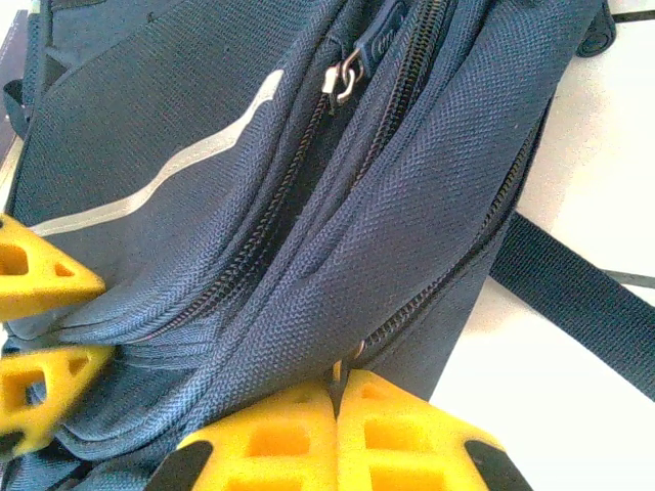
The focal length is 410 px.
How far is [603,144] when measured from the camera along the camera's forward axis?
14.8 cm

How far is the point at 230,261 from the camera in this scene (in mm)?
92

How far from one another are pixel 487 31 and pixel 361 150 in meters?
0.035

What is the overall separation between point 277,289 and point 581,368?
0.391 feet

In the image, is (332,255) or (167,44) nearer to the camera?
(332,255)

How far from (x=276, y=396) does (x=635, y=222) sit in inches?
5.37

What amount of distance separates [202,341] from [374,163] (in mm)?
60

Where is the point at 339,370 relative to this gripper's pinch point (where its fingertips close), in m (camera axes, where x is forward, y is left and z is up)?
(-0.009, 0.000, 0.009)

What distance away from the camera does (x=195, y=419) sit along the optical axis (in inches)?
2.78

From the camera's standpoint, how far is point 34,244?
13.3 centimetres

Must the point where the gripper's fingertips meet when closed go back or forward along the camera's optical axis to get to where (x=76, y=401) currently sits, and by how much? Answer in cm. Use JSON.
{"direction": "forward", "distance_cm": 2.8}

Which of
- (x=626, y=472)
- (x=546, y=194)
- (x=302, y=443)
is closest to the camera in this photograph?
(x=302, y=443)

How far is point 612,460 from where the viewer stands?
130 millimetres

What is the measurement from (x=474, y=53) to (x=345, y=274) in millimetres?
51

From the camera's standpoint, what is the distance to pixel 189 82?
0.549ft

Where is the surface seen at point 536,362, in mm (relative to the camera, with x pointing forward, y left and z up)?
(144, -75, -41)

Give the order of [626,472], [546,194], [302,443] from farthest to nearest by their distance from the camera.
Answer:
[546,194] > [626,472] > [302,443]

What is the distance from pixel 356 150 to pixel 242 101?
83 millimetres

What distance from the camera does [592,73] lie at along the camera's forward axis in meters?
0.154

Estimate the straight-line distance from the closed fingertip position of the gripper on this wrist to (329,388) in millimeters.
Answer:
12

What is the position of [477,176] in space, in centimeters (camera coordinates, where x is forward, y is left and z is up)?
(7.8, -2.9, 1.4)

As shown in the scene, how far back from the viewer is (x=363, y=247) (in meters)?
0.074

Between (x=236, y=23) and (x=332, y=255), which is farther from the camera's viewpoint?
(x=236, y=23)

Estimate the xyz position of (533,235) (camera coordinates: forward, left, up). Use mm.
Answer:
(145, -75, 5)

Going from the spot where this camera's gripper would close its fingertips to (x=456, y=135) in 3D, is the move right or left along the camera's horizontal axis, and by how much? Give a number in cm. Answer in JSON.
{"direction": "right", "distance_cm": 2.3}

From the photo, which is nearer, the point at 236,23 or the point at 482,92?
the point at 482,92

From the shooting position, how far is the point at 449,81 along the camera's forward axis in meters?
0.081
